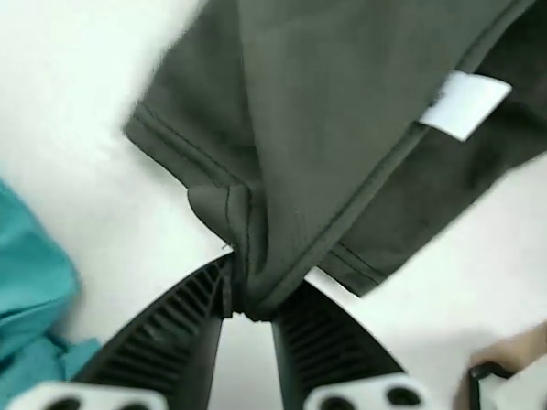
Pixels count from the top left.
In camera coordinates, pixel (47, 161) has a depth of 233 mm.
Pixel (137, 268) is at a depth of 251 mm.
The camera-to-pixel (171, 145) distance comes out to 214 mm.
